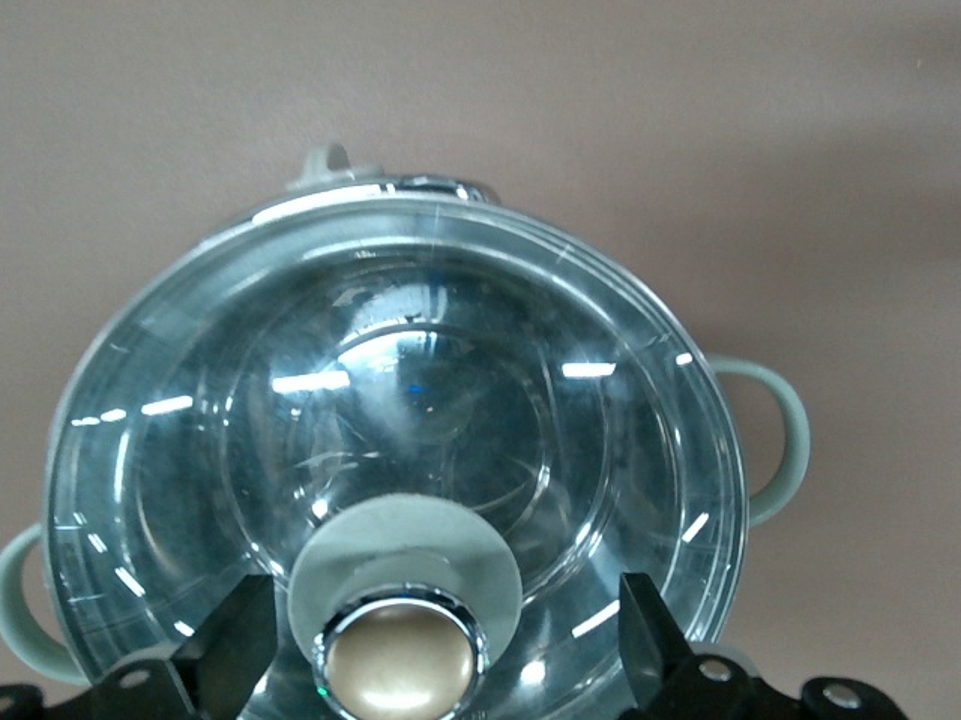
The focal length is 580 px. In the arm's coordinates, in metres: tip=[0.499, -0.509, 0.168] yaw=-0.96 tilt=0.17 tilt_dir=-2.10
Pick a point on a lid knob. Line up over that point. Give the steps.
Lid knob: pixel (398, 660)
Going straight down, the gripper lands at: (448, 586)
Offset right in the picture ≈ -0.013 m
Offset up in the picture ≈ -0.004 m
Picture right, in the arm's axes = (cos(yaw), sin(yaw)) = (cos(-0.96), sin(-0.96)) = (0.574, -0.819)
Picture up, in the arm's axes = (-sin(yaw), cos(yaw)) = (0.819, 0.574)
Move = offset right × picture right + offset up × picture up = -0.013 × (0.574, -0.819) + (-0.004) × (0.819, 0.574) = (-0.011, 0.008) m
Goal = tip + move = (0.499, -0.509) + (-0.011, 0.008) = (0.488, -0.501) m
Distance to move = √((-0.011)² + 0.008²) = 0.014 m
Already lined up (within 0.02 m)? 0.014 < 0.02, so yes
